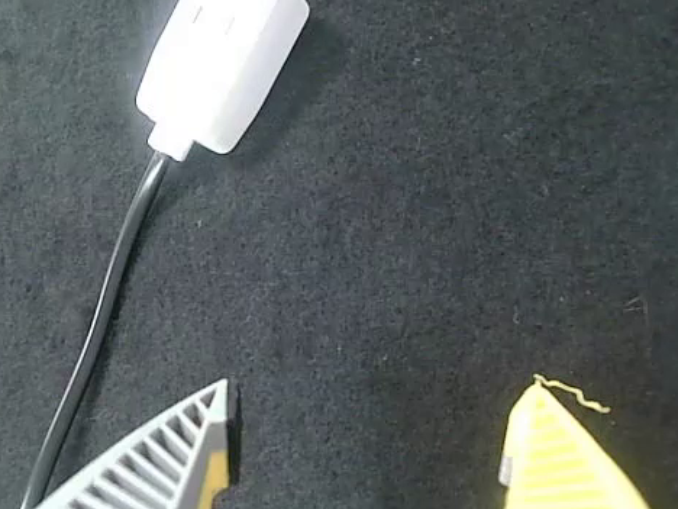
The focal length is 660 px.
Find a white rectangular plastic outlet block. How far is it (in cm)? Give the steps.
Location: (241, 12)
Opposite edges: (165, 29), (272, 85)
Span in the image = sqrt((272 - 165)^2 + (85 - 29)^2) = 121 px
Physical span ≈ 3.4 cm
Depth = focal length * physical span / span in the image = 660 * 3.4 / 121 = 18.5 cm
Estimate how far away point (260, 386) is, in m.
0.171
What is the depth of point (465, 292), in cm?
15.8
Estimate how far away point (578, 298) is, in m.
0.149
